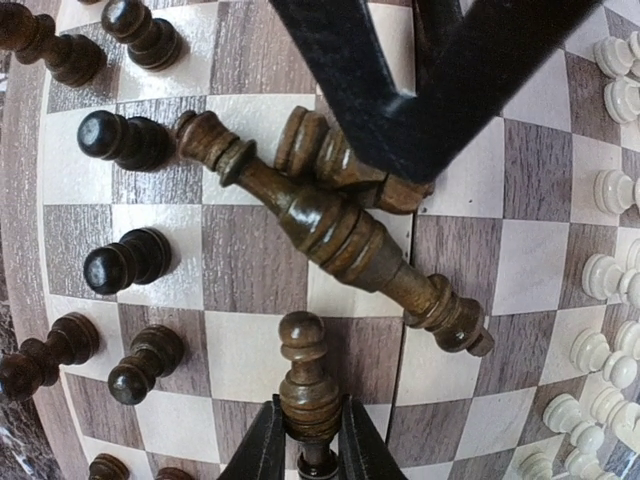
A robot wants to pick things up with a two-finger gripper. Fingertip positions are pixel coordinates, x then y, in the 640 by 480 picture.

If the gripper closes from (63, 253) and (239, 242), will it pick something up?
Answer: Yes

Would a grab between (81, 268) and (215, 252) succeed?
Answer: Yes

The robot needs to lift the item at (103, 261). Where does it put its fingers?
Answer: [[72, 261], [227, 249]]

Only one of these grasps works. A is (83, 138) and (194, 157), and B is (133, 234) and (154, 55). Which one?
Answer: A

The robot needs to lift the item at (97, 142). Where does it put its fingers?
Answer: [[64, 126], [226, 173]]

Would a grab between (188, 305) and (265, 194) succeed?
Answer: No

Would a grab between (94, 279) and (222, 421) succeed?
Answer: No

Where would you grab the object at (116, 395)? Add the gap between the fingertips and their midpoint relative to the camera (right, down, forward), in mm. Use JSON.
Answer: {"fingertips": [[134, 310], [188, 392]], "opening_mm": 29, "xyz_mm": [-44, 33, 90]}

